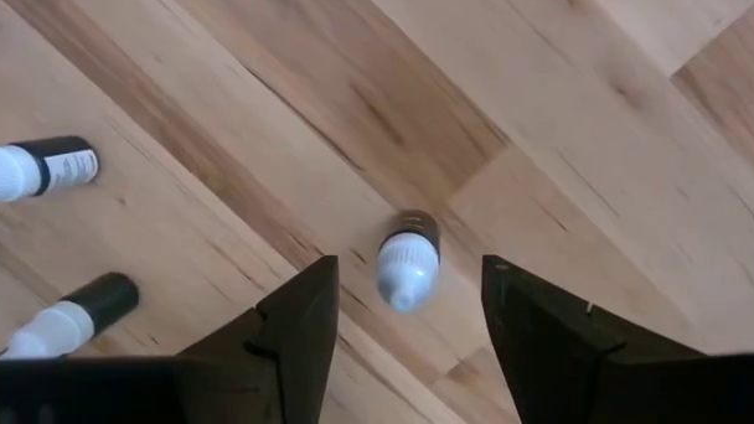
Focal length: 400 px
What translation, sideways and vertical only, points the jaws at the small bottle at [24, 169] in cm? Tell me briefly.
Roughly 12.2 centimeters left and 2.1 centimeters up.
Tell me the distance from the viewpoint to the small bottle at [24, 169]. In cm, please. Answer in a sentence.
It's about 12.5 centimeters away.
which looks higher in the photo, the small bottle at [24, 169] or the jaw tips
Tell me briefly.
In the photo, the small bottle at [24, 169] appears higher than the jaw tips.
